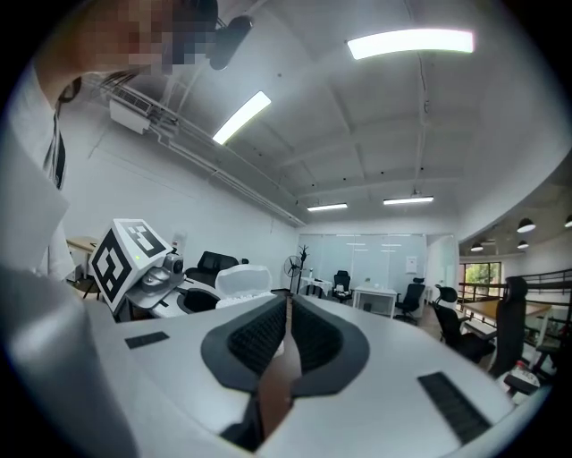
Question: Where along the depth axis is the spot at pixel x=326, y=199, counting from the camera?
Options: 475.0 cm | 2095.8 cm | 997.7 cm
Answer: 475.0 cm

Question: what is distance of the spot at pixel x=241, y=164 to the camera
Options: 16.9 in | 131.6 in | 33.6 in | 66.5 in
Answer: 131.6 in

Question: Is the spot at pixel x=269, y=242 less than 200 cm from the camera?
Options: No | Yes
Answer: No

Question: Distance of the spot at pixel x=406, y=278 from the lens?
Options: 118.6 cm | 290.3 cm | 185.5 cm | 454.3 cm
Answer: 290.3 cm

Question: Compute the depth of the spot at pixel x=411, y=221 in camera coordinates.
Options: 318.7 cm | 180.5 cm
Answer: 318.7 cm

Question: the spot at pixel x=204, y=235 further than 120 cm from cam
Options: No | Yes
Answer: Yes

